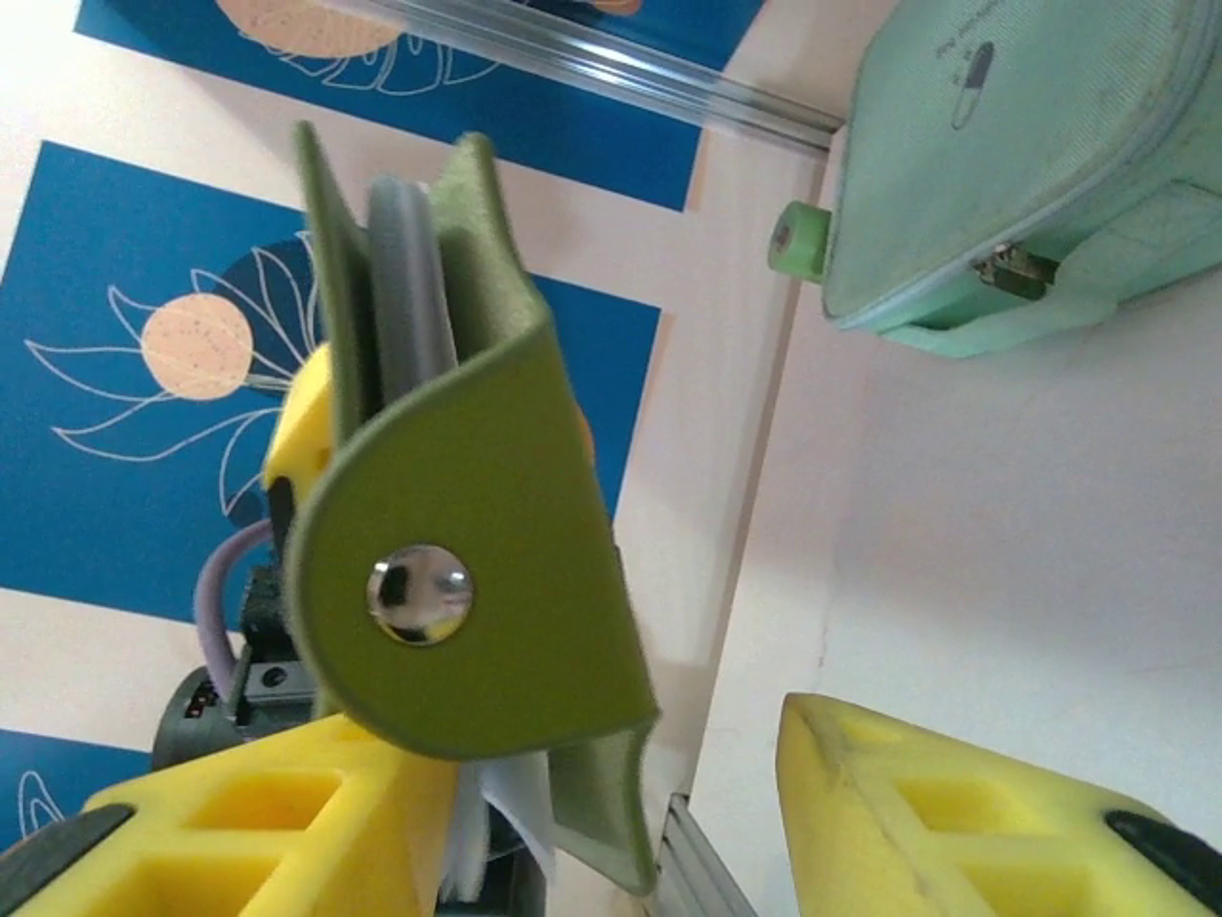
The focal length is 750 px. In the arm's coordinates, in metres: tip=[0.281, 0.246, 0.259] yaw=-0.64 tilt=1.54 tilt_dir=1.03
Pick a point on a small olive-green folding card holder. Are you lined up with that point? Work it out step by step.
Small olive-green folding card holder: pixel (510, 698)
Spot straight below the gripper: (629, 729)
Gap right in the picture ≈ 0.019 m, after correcting for the viewing angle (in raw pixels, the point is left of the landing spot)
Gap up in the picture ≈ -0.015 m, after correcting for the viewing angle (in raw pixels, the point is above the landing spot)
Picture right, in the arm's axes = (cos(yaw), sin(yaw)) = (cos(-0.64), sin(-0.64)) = (0.802, -0.597)
Picture up, in the arm's axes = (-sin(yaw), cos(yaw)) = (0.597, 0.802)
Move = gap right × picture right + gap up × picture up = 0.019 × (0.802, -0.597) + (-0.015) × (0.597, 0.802) = (0.006, -0.023) m
Target = tip + move = (0.281, 0.246) + (0.006, -0.023) = (0.287, 0.223) m
Distance to move = √(0.006² + (-0.023)²) = 0.024 m
Lined up (within 0.02 m)? 0.024 ≥ 0.02, so no
